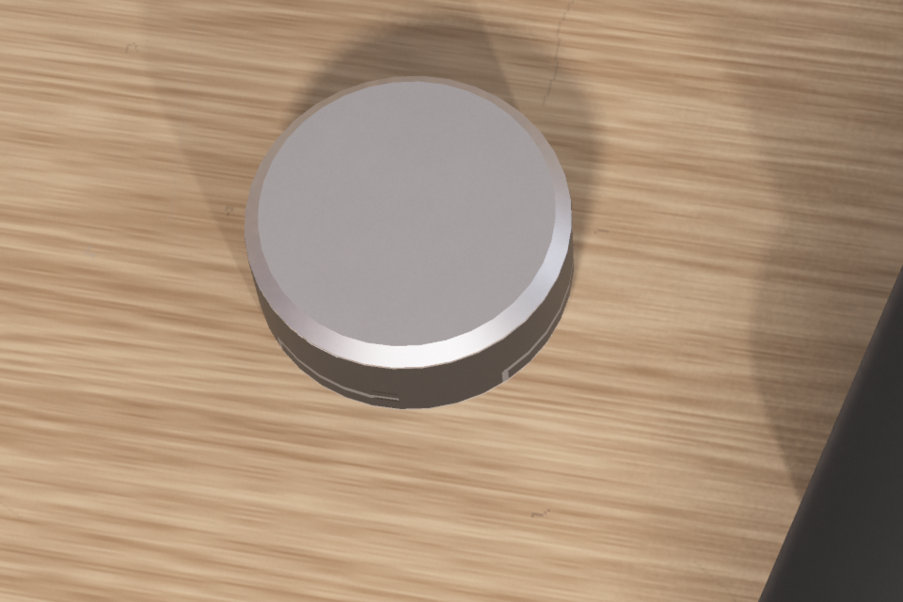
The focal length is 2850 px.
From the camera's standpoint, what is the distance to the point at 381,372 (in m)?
0.724

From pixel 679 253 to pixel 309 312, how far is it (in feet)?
0.349

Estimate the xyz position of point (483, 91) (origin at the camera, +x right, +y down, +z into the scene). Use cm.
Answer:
(0.9, -5.5, 75.3)

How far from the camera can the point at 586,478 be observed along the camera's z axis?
29.02 inches

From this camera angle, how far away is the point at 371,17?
2.630ft

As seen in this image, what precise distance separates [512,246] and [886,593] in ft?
1.198

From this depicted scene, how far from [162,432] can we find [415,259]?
0.083 m

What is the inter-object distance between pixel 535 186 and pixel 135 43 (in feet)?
0.446

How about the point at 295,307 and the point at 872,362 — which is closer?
the point at 872,362

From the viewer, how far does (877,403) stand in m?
0.383

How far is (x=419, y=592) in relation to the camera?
2.383 ft

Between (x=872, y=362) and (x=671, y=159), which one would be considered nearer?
(x=872, y=362)

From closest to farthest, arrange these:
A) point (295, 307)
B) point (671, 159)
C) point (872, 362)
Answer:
point (872, 362)
point (295, 307)
point (671, 159)

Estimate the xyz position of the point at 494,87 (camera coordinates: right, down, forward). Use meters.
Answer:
(0.012, -0.059, 0.789)

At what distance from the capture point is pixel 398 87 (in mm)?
751

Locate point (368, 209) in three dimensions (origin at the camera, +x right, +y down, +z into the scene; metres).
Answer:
(-0.021, -0.024, 0.735)

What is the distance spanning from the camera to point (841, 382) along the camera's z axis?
2.444ft

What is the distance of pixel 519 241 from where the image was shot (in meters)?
0.729

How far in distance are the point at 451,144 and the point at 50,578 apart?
15.2cm

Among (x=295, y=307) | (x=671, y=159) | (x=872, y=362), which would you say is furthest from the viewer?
(x=671, y=159)

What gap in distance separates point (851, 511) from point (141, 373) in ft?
1.323

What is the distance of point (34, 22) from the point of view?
80.7 cm
